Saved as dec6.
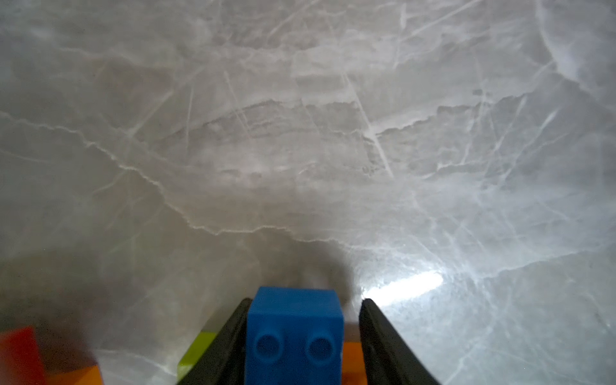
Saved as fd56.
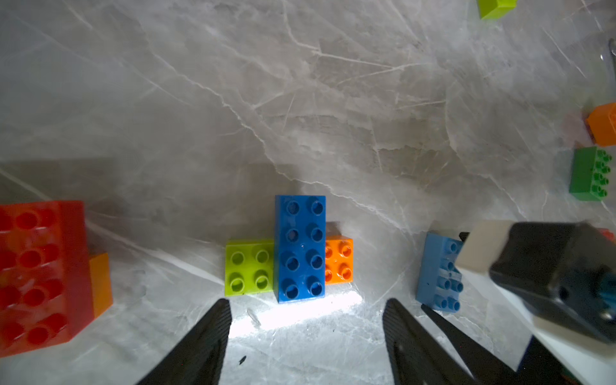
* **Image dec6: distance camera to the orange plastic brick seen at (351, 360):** 3.9 in
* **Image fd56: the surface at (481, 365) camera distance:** 5.6 in
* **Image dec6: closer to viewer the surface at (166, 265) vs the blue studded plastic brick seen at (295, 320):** the blue studded plastic brick seen at (295, 320)
